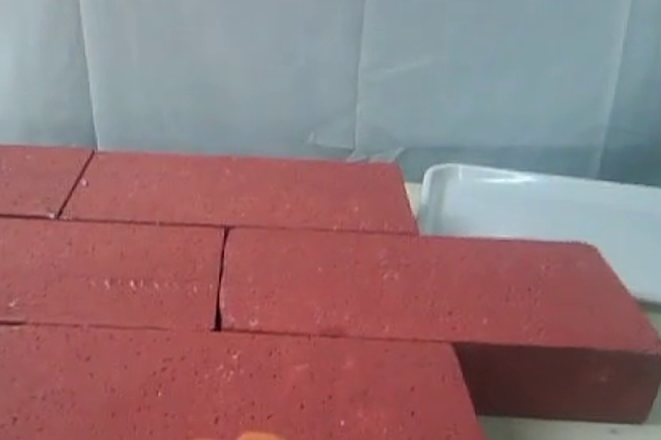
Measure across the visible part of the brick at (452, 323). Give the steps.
Real size ~ 23.3 cm
Endpoints: (221, 310), (658, 336)
Size in pixels = sqrt((658 - 221)**2 + (336 - 310)**2) = 438 px
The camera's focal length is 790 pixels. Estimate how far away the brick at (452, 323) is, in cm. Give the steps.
Depth = focal length * real size / size in pixels = 790 * 23.3 / 438 = 42.0 cm
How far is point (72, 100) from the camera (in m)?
0.742
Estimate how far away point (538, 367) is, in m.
0.421
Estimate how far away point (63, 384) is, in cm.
37.9
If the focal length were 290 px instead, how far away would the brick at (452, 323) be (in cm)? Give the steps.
Depth = focal length * real size / size in pixels = 290 * 23.3 / 438 = 15.4 cm
